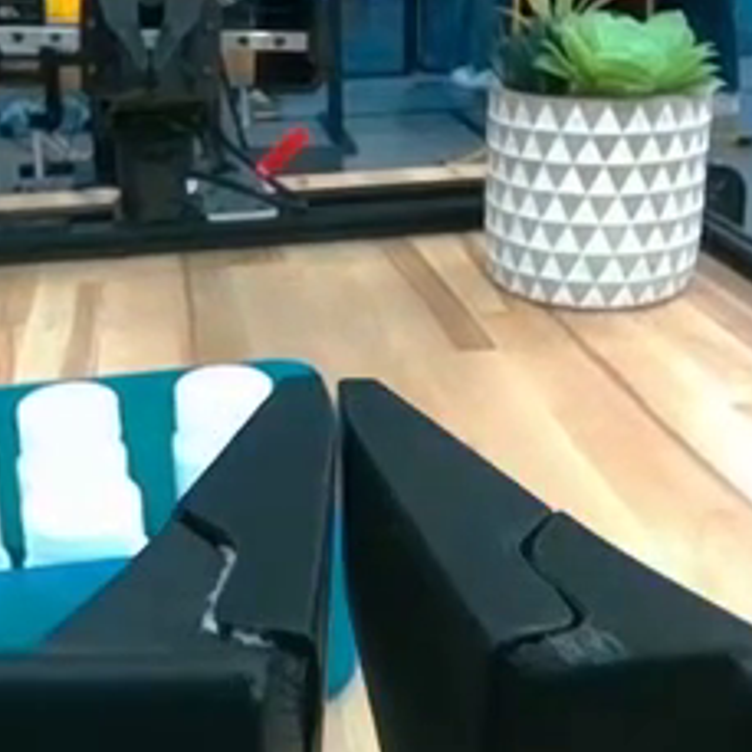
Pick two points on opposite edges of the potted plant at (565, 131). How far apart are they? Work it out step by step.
Actual size ~ 12.5 cm
Edges: (487, 125), (706, 144)
Size in the image = sqrt((706 - 487)**2 + (144 - 125)**2) = 220 px
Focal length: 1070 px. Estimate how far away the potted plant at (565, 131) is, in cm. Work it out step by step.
Distance = focal length * actual size / size in the image = 1070 * 12.5 / 220 = 60.8 cm
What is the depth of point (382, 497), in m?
0.08
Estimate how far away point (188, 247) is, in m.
0.77
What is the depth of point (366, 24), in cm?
534.2
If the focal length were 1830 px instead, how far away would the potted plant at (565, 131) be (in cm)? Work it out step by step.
Distance = focal length * actual size / size in the image = 1830 * 12.5 / 220 = 104.0 cm
